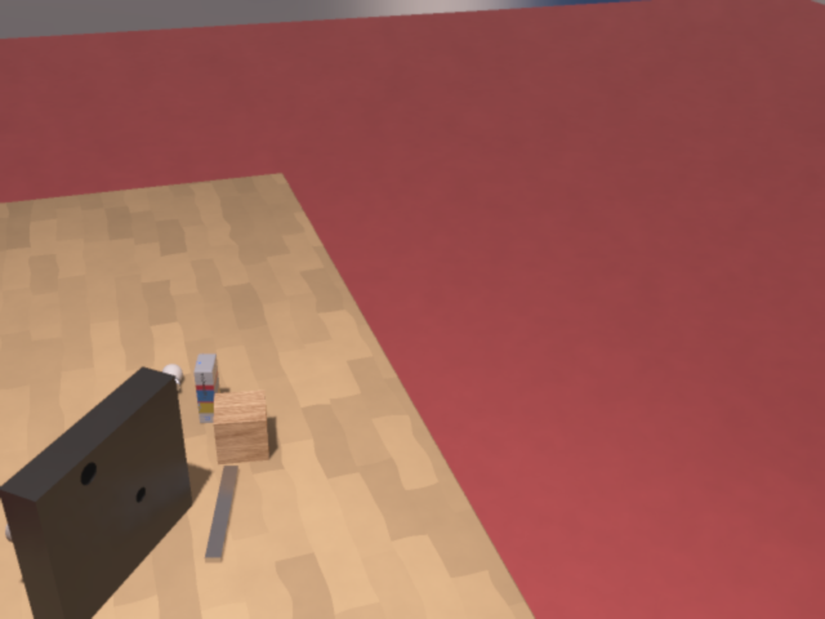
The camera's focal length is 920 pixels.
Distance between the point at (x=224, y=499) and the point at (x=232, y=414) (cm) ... 9.7
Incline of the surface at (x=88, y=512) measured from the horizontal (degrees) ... 90
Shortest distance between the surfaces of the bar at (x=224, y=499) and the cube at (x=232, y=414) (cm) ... 1.1
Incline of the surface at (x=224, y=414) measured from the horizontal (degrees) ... 0
